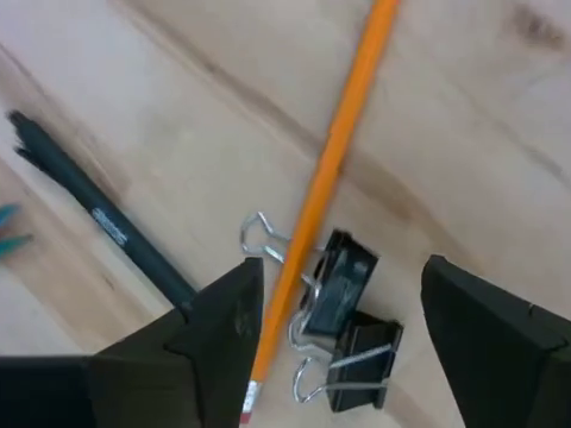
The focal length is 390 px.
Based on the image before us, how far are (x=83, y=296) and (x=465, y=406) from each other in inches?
6.76

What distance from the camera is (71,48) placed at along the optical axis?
0.175 meters

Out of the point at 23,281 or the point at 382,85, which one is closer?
the point at 382,85

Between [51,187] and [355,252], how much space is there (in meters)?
0.149

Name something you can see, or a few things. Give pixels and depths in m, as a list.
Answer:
- thin black pen (101, 214): 0.169 m
- orange pencil (333, 167): 0.132 m

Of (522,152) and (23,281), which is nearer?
(522,152)

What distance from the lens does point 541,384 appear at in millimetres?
58

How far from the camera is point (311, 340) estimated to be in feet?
0.486

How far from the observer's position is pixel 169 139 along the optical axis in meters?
0.162

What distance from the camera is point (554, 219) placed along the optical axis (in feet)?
0.373

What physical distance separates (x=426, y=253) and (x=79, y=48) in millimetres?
168

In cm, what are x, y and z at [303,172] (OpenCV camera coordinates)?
(0.7, -1.5, 14.2)

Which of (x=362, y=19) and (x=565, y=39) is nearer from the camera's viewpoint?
(x=565, y=39)

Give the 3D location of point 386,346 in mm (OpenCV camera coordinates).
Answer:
(35, 47, 134)

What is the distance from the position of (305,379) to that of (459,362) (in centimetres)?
8.1

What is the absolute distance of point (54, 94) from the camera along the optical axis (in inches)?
7.15

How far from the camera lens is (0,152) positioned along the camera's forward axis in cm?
19.8

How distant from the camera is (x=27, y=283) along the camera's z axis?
20.1 centimetres
